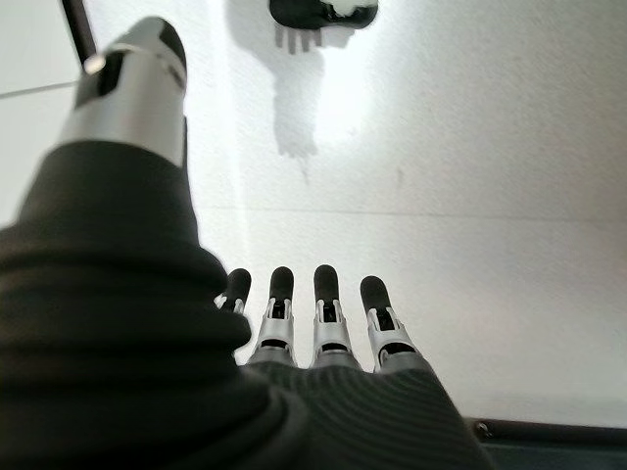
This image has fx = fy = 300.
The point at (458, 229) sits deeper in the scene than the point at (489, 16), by 19.1 centimetres.
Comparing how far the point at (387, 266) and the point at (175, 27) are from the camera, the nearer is the point at (175, 27).
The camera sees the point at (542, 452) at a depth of 97.8 centimetres.
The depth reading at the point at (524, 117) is 61.7 centimetres.
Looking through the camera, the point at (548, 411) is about 102.6 centimetres away.
